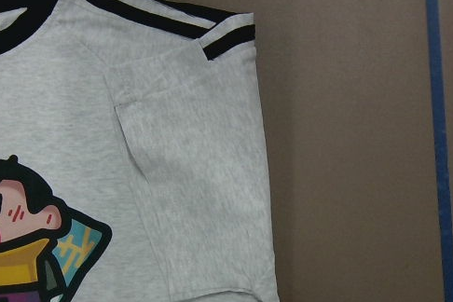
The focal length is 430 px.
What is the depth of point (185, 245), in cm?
36.0
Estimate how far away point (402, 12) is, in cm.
36.1
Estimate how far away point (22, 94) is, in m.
0.382
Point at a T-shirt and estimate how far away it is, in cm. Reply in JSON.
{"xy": [111, 295], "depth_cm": 36.5}
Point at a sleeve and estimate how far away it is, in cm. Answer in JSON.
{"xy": [187, 104], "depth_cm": 36.4}
